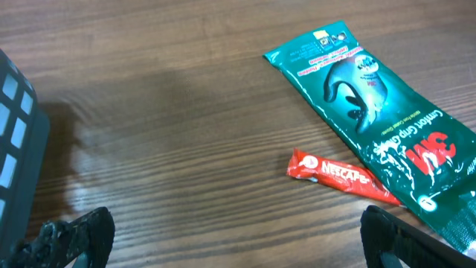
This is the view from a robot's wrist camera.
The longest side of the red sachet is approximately 0.101 m.
